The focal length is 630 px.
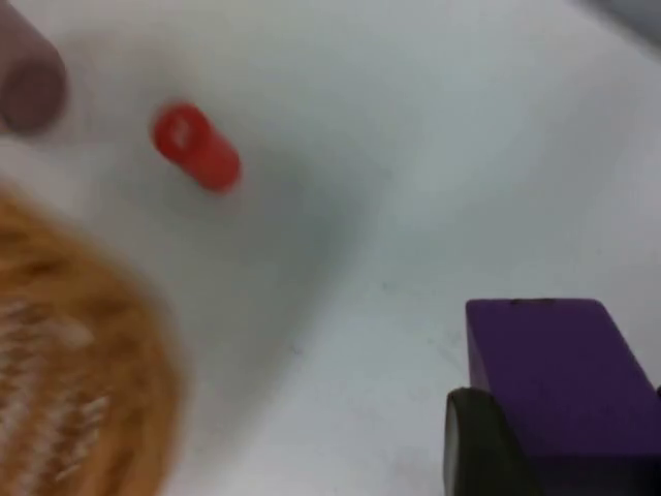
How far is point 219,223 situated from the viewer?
0.398 meters

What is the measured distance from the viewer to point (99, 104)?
0.420 m

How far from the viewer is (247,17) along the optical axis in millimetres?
424

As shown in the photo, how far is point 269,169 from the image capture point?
403mm

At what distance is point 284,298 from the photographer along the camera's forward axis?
38.6cm

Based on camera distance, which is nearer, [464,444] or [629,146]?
[464,444]

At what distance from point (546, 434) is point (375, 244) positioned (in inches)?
10.56

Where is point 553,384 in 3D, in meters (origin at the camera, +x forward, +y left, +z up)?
(0.135, -0.048, -0.025)

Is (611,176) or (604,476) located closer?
(604,476)

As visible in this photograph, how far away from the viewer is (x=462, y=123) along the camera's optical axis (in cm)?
39.9

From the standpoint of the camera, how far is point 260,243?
39.4cm

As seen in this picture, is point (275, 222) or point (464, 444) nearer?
point (464, 444)

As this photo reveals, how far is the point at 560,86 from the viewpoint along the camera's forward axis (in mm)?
399

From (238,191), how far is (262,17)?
0.122 metres

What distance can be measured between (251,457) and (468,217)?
19.4cm

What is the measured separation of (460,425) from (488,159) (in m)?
0.317

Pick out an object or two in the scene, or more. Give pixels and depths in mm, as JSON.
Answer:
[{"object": "red cylinder", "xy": [197, 148], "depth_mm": 338}, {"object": "purple block", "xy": [558, 373], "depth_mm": 138}, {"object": "table", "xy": [413, 155], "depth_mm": 398}]

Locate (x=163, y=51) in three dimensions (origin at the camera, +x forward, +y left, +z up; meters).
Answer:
(0.424, 0.111, 0.144)
